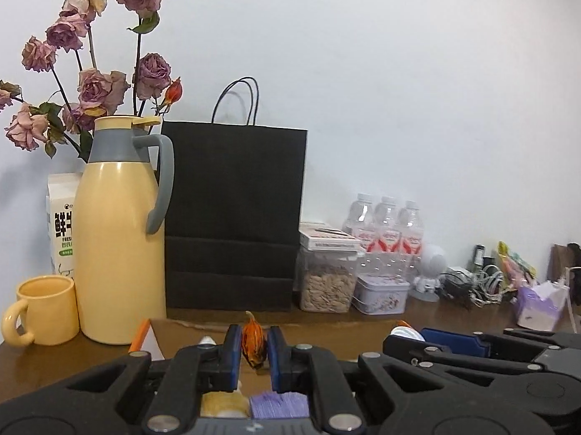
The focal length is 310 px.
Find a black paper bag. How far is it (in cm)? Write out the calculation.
Pixel: (235, 206)
Opposite edges: (227, 309), (234, 125)
Size in the image = √((234 − 227)² + (309 − 125)²) = 184 px
Actual size ≈ 32.2 cm
Depth = focal length × actual size / size in the image = 310 × 32.2 / 184 = 54.2 cm
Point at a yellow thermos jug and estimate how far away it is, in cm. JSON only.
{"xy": [122, 206], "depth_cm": 36.1}
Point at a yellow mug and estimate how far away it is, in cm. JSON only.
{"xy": [45, 305], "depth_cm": 34.6}
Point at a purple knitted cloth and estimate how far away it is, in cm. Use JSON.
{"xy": [269, 405], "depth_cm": 20.2}
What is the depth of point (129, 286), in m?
0.386
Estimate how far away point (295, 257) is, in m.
0.543
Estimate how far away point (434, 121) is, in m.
0.613
